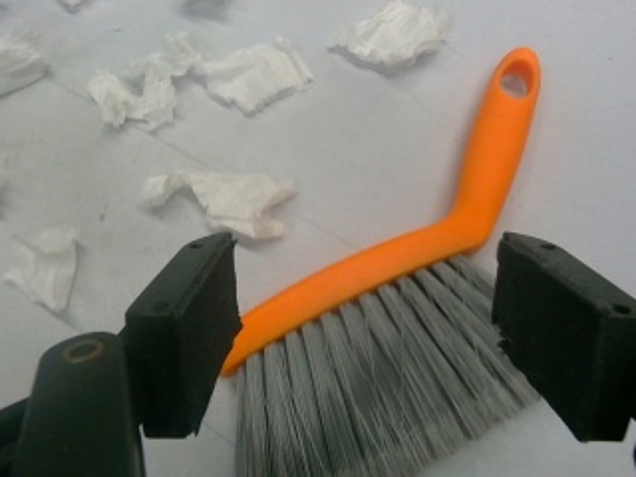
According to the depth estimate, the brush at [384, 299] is 0.164 meters from the camera.
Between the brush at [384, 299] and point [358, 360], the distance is 0.025 meters.
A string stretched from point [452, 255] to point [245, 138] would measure 0.114 meters.
